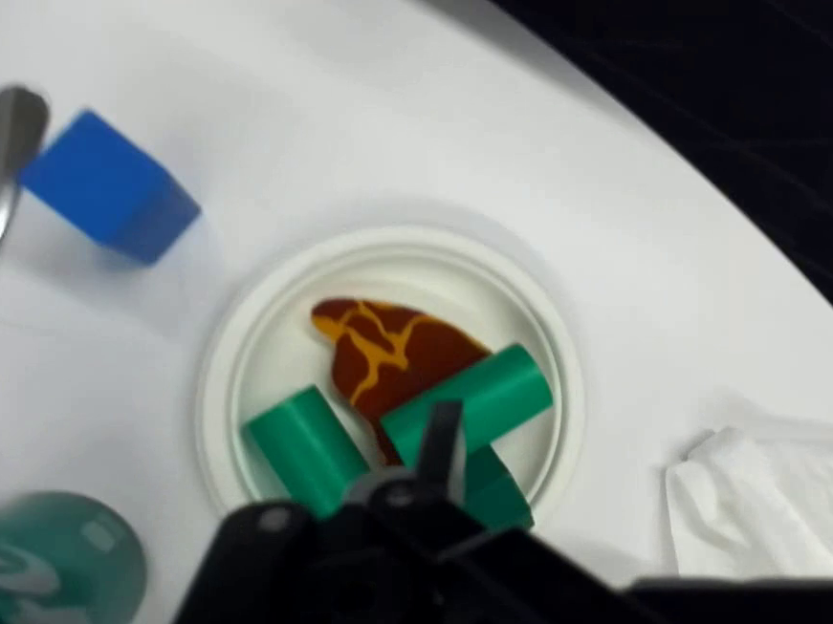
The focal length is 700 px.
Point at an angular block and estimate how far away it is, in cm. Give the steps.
Location: (104, 184)
Edges: (81, 230), (143, 151)
Apparent span = √((143 − 81)² + (230 − 151)²) = 100 px
Actual span ≈ 2.9 cm
Distance = focal length × actual span ÷ apparent span = 700 × 2.9 ÷ 100 = 20.3 cm
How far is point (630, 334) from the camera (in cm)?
32.1
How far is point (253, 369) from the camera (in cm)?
26.1
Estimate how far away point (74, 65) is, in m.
0.258
